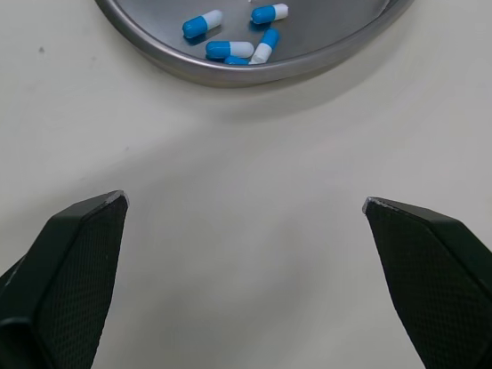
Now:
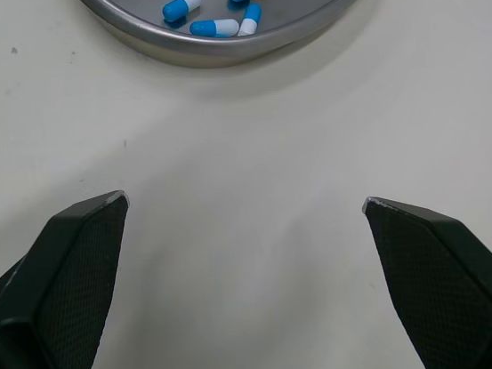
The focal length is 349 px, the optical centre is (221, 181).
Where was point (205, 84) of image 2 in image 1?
[213, 103]
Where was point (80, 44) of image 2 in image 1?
[100, 51]
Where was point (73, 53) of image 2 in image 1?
[93, 59]
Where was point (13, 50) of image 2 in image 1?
[41, 49]
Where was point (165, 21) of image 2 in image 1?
[184, 37]
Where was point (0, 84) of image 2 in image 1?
[22, 81]
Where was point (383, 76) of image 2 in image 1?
[392, 114]
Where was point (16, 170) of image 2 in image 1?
[25, 164]
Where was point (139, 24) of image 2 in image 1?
[154, 42]
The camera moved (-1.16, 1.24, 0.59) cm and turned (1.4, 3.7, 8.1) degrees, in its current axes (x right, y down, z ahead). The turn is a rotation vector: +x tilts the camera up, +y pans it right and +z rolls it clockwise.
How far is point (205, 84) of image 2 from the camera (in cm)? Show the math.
Match in image 1: (213, 103)
Lens distortion: small
Without the rotation = (213, 103) rotated by (-1.4, -3.7, -8.1) degrees = (180, 115)
Shift in y = 115 - 84 = 31 px
Pixels from centre = 115 - 181 = -66 px
Depth = (focal length * move down - pixels from centre * move ahead) / shift = (349 * 1.24 - (-66) * 0.59) / 31 = (432.76 - (-38.94)) / 31 = 471.7 / 31 = 15.2 cm
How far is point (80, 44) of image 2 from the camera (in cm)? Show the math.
Match in image 1: (100, 51)
Lens distortion: small
Without the rotation = (100, 51) rotated by (-1.4, -3.7, -8.1) degrees = (58, 78)
Shift in y = 78 - 44 = 34 px
Pixels from centre = 78 - 181 = -103 px
Depth = (focal length * move down - pixels from centre * move ahead) / shift = (349 * 1.24 - (-103) * 0.59) / 34 = (432.76 - (-60.77)) / 34 = 493.53 / 34 = 14.5 cm
